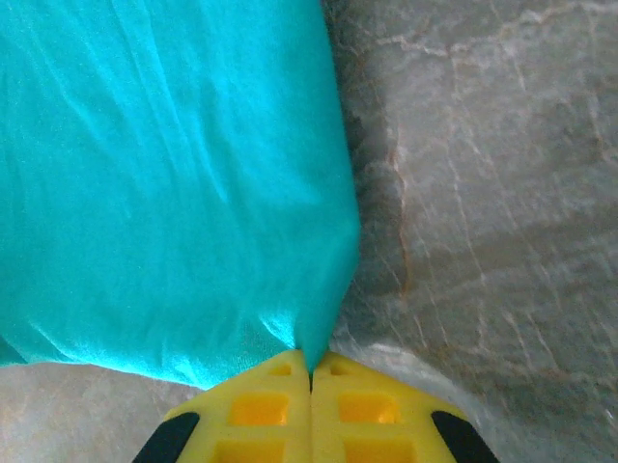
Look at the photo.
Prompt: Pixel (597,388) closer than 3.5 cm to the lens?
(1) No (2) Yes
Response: 1

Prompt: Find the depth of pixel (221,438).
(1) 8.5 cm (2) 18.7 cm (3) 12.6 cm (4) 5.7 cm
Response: 4

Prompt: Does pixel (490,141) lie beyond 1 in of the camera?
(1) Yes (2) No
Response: 1

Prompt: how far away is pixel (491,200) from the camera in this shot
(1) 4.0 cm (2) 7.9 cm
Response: 2

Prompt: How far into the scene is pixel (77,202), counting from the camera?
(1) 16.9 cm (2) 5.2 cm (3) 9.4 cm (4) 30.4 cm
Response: 1

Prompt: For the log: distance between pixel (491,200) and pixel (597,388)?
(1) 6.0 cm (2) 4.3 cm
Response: 2

